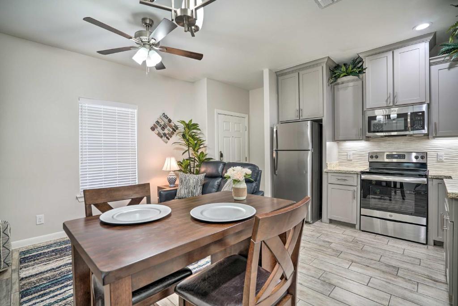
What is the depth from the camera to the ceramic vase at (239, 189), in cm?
166.6
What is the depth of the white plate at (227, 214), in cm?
130.3
